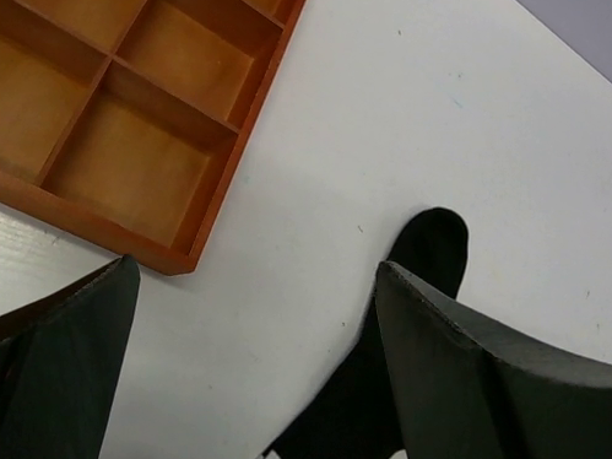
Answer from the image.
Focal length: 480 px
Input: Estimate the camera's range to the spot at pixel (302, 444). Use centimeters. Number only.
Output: 33.0
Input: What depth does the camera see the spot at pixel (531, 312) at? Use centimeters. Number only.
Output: 48.9
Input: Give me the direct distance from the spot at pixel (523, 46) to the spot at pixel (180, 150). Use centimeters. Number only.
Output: 43.4
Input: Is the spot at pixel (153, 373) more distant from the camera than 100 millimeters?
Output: Yes
